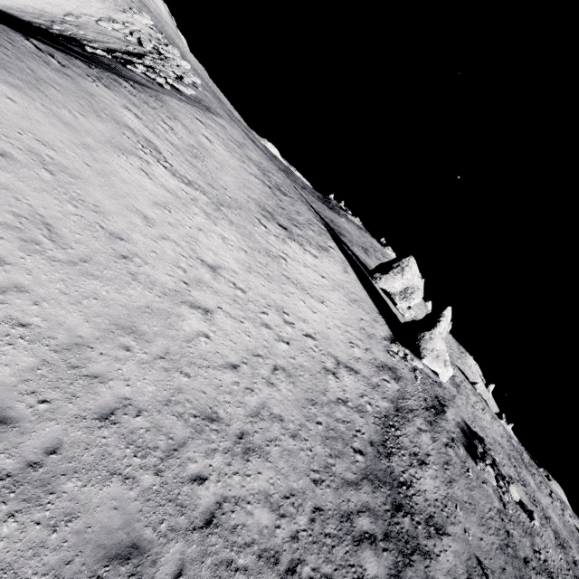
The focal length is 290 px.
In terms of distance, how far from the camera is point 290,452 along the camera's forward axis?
12086mm

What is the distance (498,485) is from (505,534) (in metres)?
4.43

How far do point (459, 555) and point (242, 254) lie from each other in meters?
20.2

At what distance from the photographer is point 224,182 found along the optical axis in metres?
22.5

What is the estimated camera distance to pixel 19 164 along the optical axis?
9602 millimetres

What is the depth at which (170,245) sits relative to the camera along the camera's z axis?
1369 centimetres

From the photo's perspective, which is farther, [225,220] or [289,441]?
[225,220]

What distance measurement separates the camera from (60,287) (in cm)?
862

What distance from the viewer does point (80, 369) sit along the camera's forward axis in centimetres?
787

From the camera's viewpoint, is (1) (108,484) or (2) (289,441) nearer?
(1) (108,484)

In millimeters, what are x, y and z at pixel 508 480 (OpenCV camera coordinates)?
(17678, 15418, 23328)

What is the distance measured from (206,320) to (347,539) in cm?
1035

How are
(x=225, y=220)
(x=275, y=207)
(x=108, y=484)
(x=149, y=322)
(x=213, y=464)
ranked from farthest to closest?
(x=275, y=207) > (x=225, y=220) > (x=149, y=322) > (x=213, y=464) > (x=108, y=484)

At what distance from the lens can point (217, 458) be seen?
374 inches

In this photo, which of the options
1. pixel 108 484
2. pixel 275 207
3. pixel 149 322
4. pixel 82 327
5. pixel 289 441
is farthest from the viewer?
pixel 275 207

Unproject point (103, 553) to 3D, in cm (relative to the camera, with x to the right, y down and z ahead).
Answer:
(-388, 550, 604)

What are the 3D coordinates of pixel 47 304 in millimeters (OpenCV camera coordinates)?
(-6753, 417, 8078)

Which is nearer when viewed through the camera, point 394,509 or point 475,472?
point 394,509

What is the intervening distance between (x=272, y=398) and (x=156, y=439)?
5.82m

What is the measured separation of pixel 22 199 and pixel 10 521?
8642 mm

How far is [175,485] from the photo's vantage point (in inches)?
316

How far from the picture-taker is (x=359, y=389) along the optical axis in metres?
19.4

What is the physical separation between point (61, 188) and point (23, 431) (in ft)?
27.4
